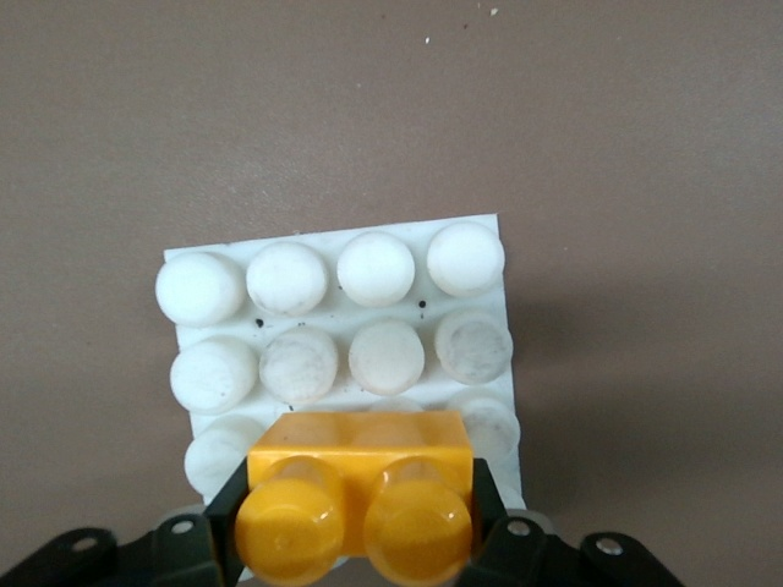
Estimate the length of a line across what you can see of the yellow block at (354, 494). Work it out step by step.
Actual span: about 4.3 cm
Edge pixels: (354, 413), (354, 555)
Apparent span = 555 - 413 = 142 px
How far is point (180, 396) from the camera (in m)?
0.171
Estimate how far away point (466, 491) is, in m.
0.131
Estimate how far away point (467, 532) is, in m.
0.117
